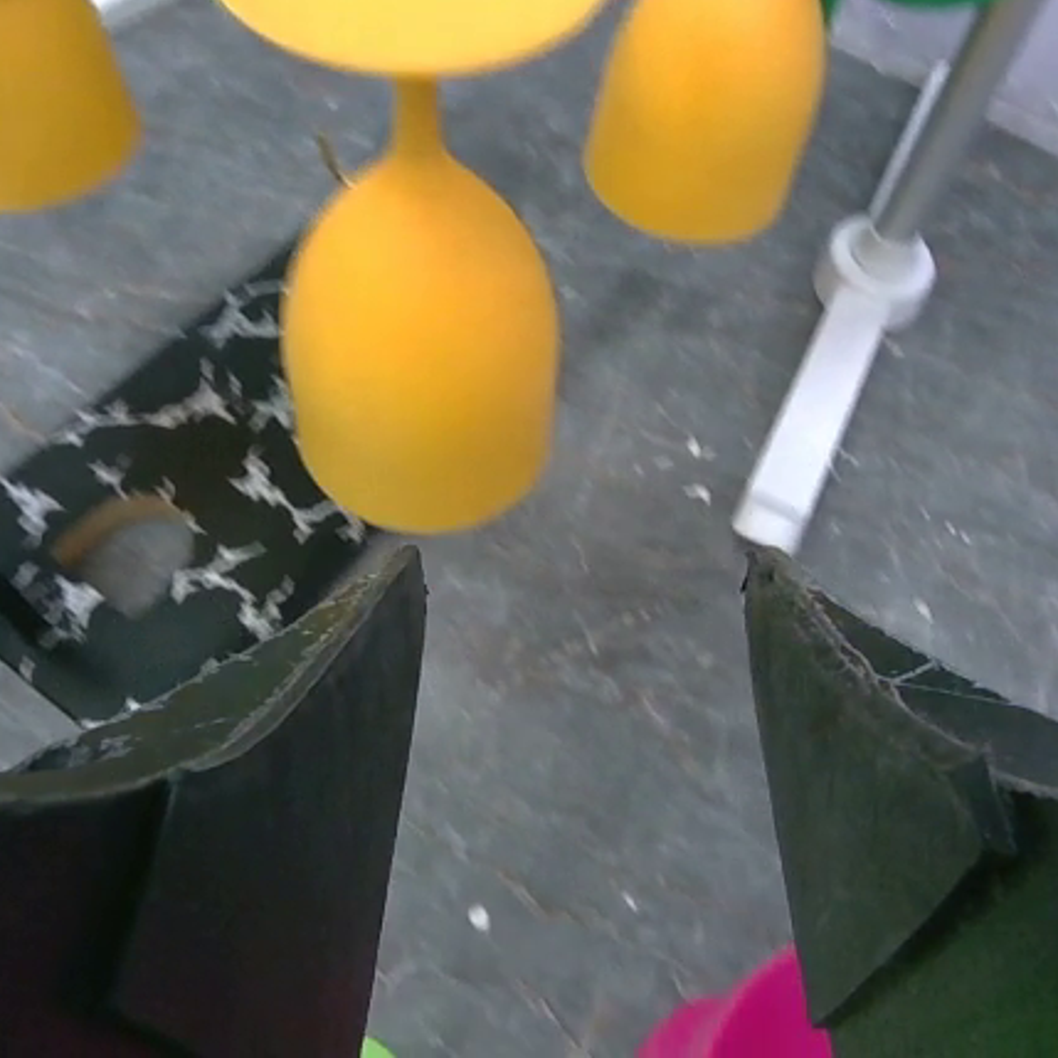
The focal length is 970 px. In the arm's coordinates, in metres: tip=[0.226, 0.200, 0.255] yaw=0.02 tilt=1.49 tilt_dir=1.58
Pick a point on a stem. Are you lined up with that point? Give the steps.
Stem: pixel (410, 134)
Going straight down, the gripper lands at: (540, 889)
Offset right in the picture ~ -0.038 m
Offset up in the picture ~ 0.113 m
Picture right, in the arm's axes = (cos(yaw), sin(yaw)) = (cos(0.02), sin(0.02)) = (1.000, 0.020)
Picture up, in the arm's axes = (-sin(yaw), cos(yaw)) = (-0.020, 1.000)
Move = offset right * picture right + offset up * picture up = -0.038 * (1.000, 0.020) + 0.113 * (-0.020, 1.000) = (-0.040, 0.112) m
Goal = tip + move = (0.226, 0.200) + (-0.040, 0.112) = (0.186, 0.312) m
Length of the move = sqrt((-0.040)**2 + 0.112**2) = 0.119 m
Lined up (within 0.02 m)? 0.119 >= 0.02, so no
